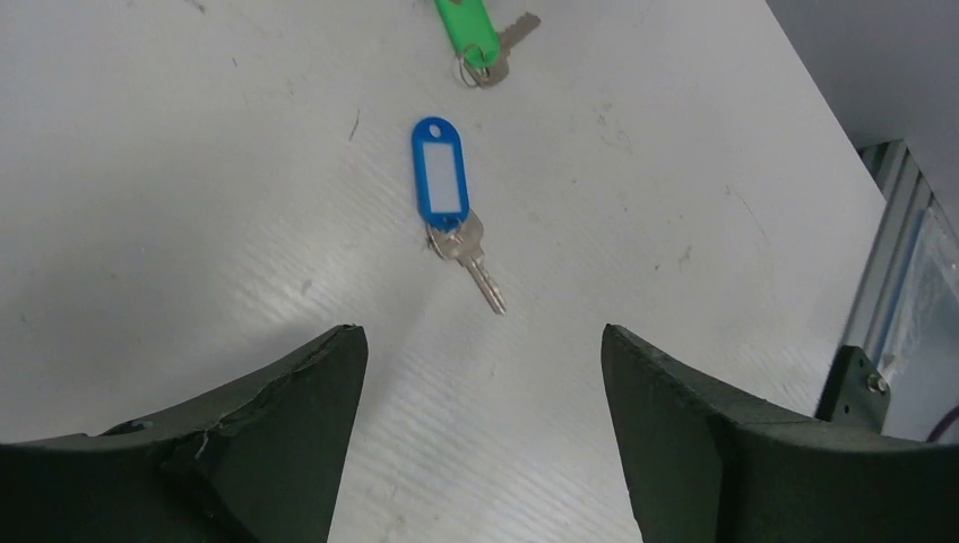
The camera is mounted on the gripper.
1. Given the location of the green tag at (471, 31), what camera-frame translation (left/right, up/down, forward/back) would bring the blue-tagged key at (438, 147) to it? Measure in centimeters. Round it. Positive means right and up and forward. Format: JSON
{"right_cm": 1, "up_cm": 5, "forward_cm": 1}
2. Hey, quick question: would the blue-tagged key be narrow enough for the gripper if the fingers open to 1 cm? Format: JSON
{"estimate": false}
